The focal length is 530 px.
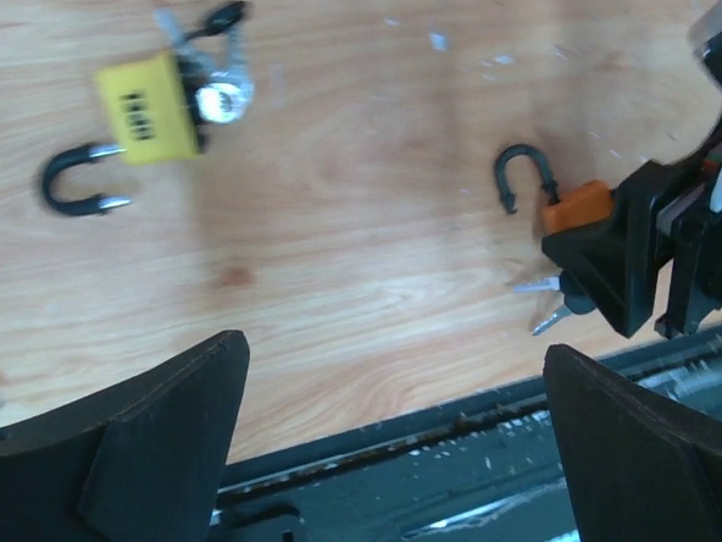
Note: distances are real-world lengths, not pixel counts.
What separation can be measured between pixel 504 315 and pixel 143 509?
0.29 meters

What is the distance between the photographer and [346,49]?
0.28 m

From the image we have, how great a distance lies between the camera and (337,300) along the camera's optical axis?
31.7 cm

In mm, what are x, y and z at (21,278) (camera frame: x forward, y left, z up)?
(274, 170, -4)

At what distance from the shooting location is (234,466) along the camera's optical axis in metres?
0.33

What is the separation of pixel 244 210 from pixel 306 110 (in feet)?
0.21

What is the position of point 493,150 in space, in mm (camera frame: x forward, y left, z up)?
(318, -81, 73)

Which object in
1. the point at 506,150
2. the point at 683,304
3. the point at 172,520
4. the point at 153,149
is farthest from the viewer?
the point at 506,150

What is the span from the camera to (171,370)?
0.368ft

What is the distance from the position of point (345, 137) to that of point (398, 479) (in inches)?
9.02

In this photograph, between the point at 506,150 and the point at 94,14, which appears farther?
the point at 506,150

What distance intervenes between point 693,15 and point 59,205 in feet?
1.28

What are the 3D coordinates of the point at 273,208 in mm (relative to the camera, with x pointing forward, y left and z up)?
(295, 47, 34)

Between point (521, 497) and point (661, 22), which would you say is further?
point (521, 497)

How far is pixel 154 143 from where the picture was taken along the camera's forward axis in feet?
0.82

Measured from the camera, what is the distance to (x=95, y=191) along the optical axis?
27.2 cm

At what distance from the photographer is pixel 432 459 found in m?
0.36

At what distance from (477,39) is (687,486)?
28.1 cm

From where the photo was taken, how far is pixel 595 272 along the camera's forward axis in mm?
279

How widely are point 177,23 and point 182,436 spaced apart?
22.4 cm

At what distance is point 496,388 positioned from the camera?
1.190ft

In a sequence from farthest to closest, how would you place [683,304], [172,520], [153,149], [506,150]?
1. [506,150]
2. [153,149]
3. [683,304]
4. [172,520]
